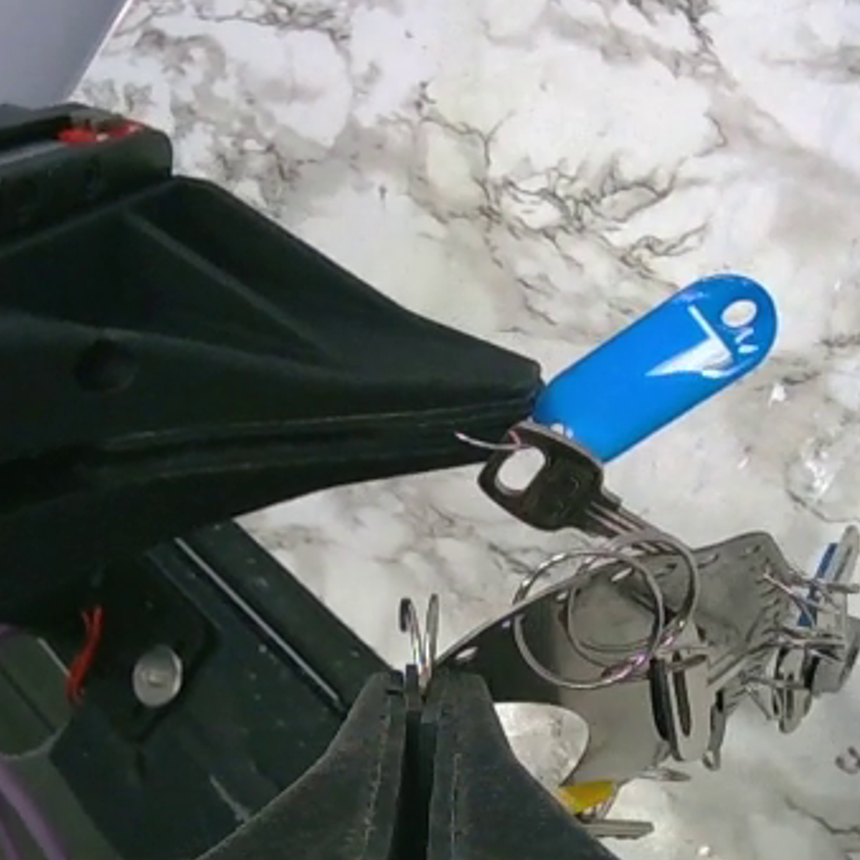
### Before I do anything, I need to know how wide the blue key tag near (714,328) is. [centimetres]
1.9 centimetres.

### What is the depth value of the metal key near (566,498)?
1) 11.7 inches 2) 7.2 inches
2

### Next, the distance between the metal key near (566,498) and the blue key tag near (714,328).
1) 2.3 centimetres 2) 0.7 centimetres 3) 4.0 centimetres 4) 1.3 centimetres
3

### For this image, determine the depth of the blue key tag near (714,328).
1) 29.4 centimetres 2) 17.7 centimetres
2

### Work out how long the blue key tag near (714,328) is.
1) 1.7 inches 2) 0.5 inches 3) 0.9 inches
1

